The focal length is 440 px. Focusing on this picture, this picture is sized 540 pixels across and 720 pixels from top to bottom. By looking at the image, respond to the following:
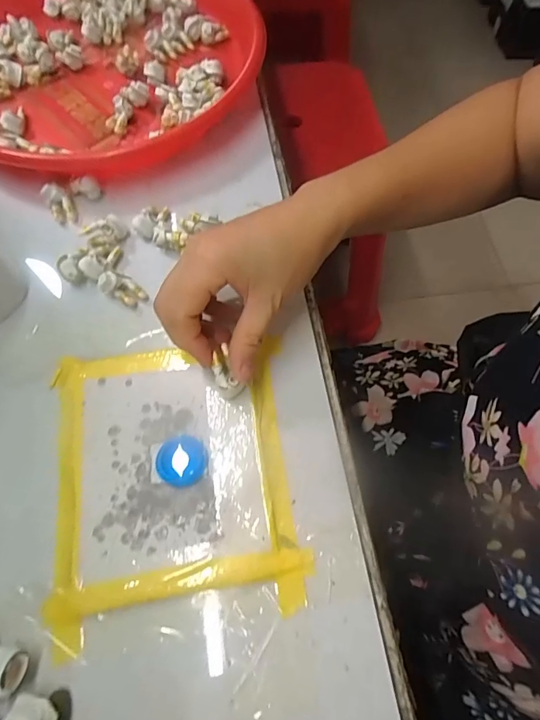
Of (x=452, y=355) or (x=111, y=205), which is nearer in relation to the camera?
(x=111, y=205)

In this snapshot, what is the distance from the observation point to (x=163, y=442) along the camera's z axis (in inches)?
10.95

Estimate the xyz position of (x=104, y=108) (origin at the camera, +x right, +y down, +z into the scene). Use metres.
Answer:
(-0.150, -0.230, 0.407)

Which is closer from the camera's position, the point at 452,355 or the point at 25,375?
the point at 25,375

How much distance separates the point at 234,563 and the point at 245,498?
0.115 ft

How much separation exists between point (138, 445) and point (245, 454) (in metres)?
0.066

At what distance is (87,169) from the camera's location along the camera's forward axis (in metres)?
0.348

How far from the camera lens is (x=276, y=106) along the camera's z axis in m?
0.743

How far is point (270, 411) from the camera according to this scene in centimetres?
27.9

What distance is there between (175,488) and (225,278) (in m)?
0.127

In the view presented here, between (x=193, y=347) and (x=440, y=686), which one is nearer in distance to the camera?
(x=193, y=347)

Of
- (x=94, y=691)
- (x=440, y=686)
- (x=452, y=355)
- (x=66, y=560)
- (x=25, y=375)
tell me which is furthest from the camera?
(x=452, y=355)

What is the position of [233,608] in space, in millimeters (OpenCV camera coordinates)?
(-20, 136, 244)

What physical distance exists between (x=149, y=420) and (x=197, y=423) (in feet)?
0.103

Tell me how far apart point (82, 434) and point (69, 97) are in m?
0.324

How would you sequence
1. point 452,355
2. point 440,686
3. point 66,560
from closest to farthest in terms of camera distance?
point 66,560
point 440,686
point 452,355

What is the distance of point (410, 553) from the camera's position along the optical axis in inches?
14.18

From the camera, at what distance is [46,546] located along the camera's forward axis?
0.264 m

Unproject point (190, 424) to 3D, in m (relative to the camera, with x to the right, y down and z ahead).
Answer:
(-0.050, 0.041, 0.282)

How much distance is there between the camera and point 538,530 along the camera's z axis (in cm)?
22.8

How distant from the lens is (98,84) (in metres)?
0.419

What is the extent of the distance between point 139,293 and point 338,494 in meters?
0.194

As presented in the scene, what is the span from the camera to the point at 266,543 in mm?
253
